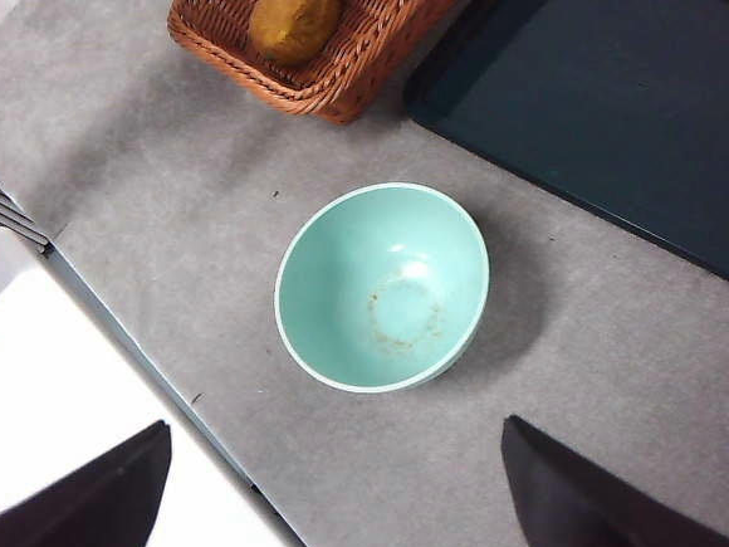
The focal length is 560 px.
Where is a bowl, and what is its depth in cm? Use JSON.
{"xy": [381, 292], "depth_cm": 35.8}
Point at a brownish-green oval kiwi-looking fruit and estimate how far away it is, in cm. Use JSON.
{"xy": [289, 30], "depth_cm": 41.3}
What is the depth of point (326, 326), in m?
0.35
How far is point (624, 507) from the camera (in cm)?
8.3
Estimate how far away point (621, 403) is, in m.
0.29
